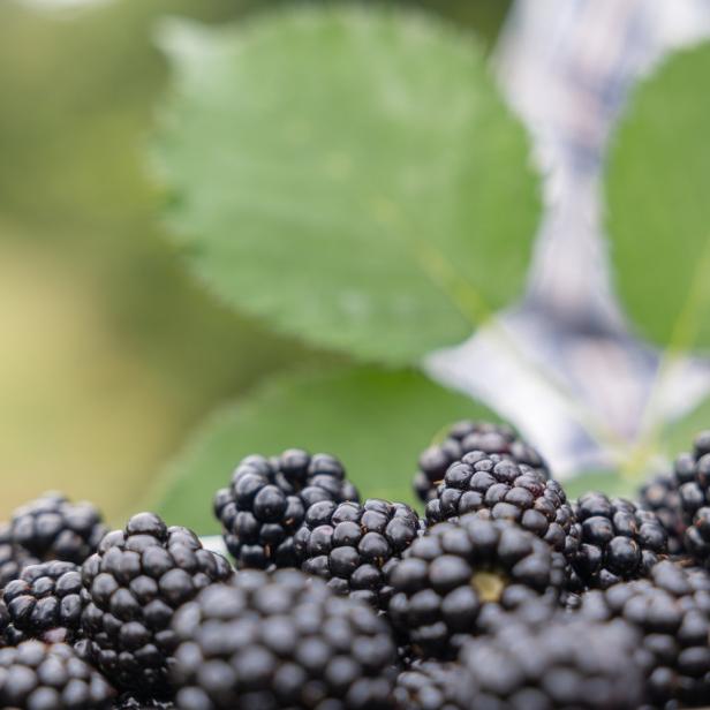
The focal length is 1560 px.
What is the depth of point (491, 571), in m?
0.214
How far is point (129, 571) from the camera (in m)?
0.221
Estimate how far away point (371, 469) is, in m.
0.324
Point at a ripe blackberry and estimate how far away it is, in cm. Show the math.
Location: (142, 598)
Edges: (116, 686), (165, 525)
Size in pixels = √((165 − 116)² + (686 − 525)²) = 168 px
Real size ≈ 2.4 cm
Depth = focal length × real size ÷ size in pixels = 1560 × 2.4 ÷ 168 = 22.3 cm
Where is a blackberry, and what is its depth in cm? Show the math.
Location: (553, 667)
Edges: (463, 667), (636, 665)
Size in pixels = √((636 − 463)² + (667 − 665)²) = 173 px
Real size ≈ 2.1 cm
Depth = focal length × real size ÷ size in pixels = 1560 × 2.1 ÷ 173 = 18.9 cm
